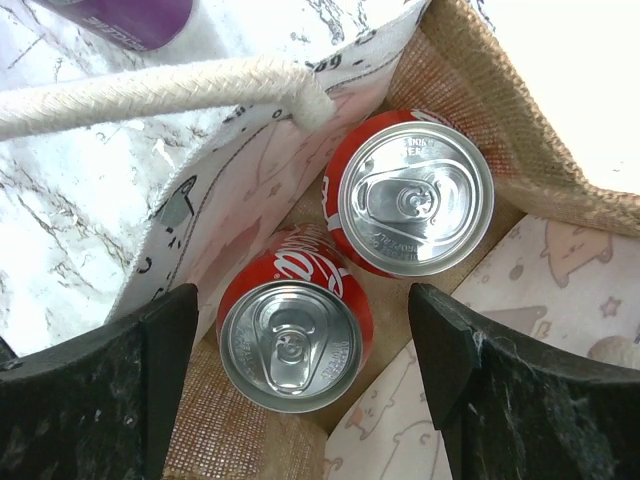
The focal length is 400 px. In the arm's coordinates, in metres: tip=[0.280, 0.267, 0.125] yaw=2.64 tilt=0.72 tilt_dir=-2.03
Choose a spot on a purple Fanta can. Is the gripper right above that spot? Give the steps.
Purple Fanta can: pixel (141, 25)
Where the gripper would land: (303, 290)
Offset right in the image ≈ -0.086 m
Offset up in the image ≈ 0.118 m
Image right, in the arm's axes = (cos(yaw), sin(yaw)) = (cos(2.64), sin(2.64)) = (-0.877, 0.481)
Image up, in the arm's axes = (-sin(yaw), cos(yaw)) = (-0.481, -0.877)
Move = offset right × image right + offset up × image up = -0.086 × (-0.877, 0.481) + 0.118 × (-0.481, -0.877) = (0.019, -0.145) m
New position = tip + move = (0.280, 0.267) + (0.019, -0.145) = (0.299, 0.122) m
Distance to move = √(0.019² + (-0.145)²) = 0.146 m
Lined up (within 0.02 m)? 0.146 ≥ 0.02, so no
